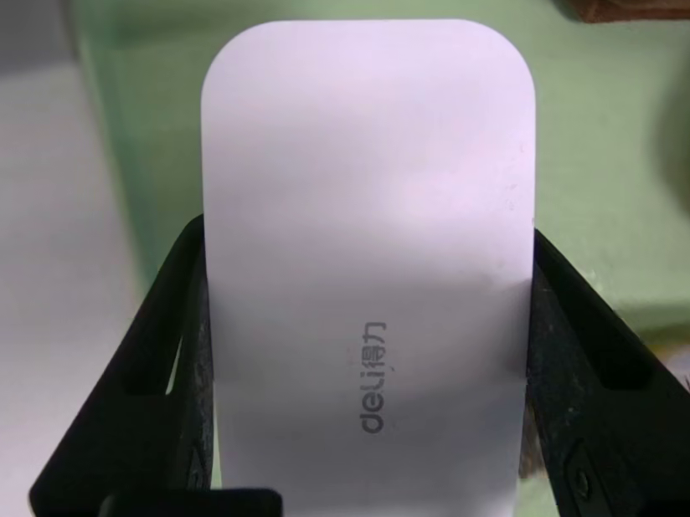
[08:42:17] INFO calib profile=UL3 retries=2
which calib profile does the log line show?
the calib profile is UL3.

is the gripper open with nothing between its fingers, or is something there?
there's a white, rounded rectangular object between its fingers.

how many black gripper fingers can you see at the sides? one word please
two

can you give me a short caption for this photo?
robot gripper around a white deli-branded object

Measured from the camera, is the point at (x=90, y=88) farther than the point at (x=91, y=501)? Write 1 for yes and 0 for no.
1

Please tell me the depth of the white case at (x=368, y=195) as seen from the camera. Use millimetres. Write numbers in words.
One hundred seven millimetres

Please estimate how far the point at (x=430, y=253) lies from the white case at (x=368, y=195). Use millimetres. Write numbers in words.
Seventeen millimetres

